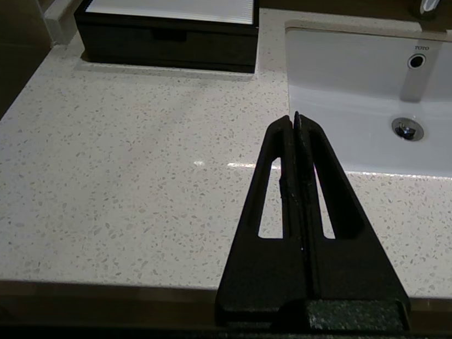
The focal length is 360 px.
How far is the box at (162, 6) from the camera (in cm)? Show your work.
Real span ≈ 21.5 cm
Endpoints: (80, 5), (259, 9)
Span in pixels = √((259 - 80)² + (9 - 5)²) = 179 px
Distance from the camera = focal length · real span / span in pixels = 360 · 21.5 / 179 = 43.2 cm
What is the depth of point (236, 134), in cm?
39.5
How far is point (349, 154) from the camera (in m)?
0.58
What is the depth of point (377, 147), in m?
0.60
